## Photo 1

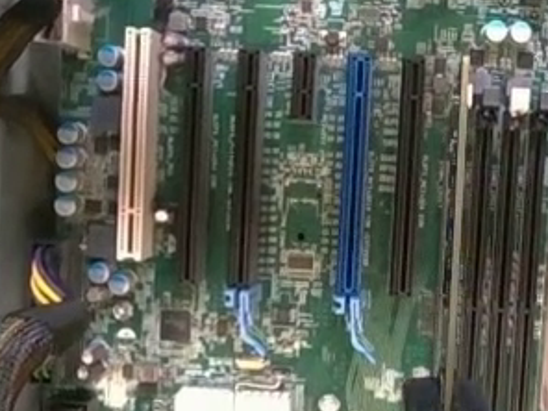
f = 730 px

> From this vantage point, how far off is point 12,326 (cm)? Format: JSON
{"answer_cm": 22.2}
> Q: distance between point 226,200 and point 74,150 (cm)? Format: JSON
{"answer_cm": 5.8}
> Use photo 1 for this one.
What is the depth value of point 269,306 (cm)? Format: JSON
{"answer_cm": 28.5}
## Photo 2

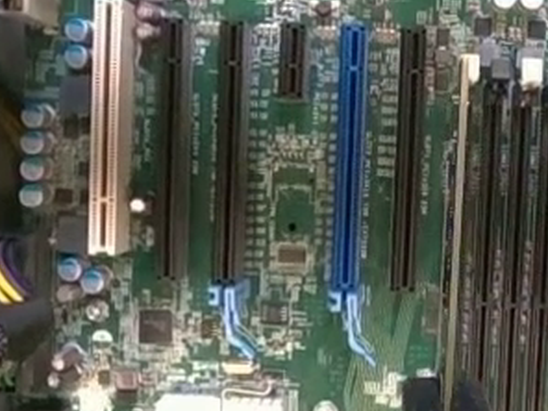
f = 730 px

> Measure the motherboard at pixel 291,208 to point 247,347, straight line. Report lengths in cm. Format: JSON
{"answer_cm": 4.9}
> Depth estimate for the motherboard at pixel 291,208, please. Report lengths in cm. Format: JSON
{"answer_cm": 25.6}
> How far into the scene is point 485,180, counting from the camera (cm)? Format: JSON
{"answer_cm": 24.3}
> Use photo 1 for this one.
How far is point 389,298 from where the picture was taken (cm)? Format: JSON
{"answer_cm": 27.8}
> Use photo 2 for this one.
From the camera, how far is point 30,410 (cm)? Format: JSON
{"answer_cm": 26.4}
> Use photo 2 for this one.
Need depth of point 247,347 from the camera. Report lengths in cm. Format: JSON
{"answer_cm": 24.6}
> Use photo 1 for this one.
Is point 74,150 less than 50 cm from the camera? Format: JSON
{"answer": true}
